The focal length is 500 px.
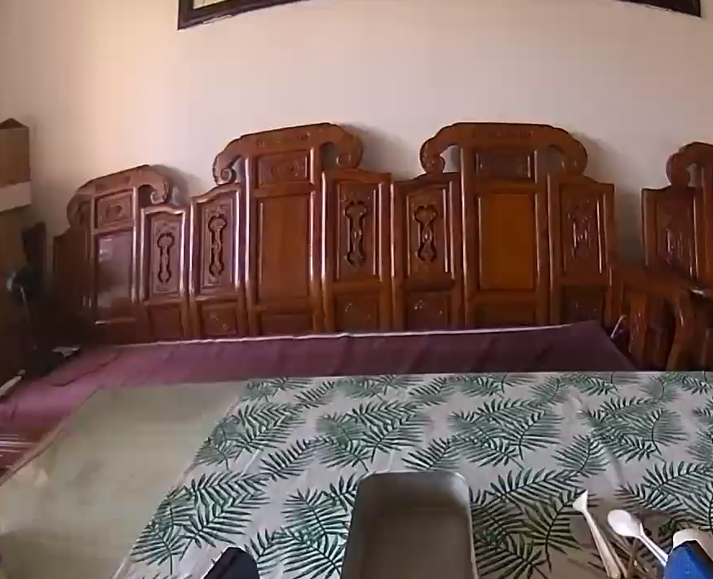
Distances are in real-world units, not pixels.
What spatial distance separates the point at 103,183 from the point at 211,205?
524 millimetres

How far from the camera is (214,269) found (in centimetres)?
169.8

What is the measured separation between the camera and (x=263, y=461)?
0.682m

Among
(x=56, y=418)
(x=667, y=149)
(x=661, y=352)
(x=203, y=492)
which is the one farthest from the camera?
(x=667, y=149)

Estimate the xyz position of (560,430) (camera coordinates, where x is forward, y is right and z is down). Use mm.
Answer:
(675, 301, 204)

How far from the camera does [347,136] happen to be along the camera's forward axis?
5.213 feet

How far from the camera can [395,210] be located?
1575 millimetres

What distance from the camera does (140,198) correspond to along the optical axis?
1.756 meters

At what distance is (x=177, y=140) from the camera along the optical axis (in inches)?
68.12

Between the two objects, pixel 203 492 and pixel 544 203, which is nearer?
pixel 203 492

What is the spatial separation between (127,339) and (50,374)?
33.4 cm

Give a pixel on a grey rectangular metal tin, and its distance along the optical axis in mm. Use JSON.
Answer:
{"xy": [409, 559], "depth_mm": 461}

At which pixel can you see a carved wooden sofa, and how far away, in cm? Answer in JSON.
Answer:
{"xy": [382, 261], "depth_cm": 158.0}

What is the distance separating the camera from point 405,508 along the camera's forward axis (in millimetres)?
533

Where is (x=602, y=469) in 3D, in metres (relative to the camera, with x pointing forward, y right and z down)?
(0.566, 0.319, 0.228)

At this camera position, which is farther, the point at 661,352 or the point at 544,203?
the point at 544,203

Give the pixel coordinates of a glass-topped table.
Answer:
[119,456]

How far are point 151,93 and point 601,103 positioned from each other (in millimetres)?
1580

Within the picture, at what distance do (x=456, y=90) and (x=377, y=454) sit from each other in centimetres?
126.3

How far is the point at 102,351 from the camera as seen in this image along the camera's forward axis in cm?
168.3
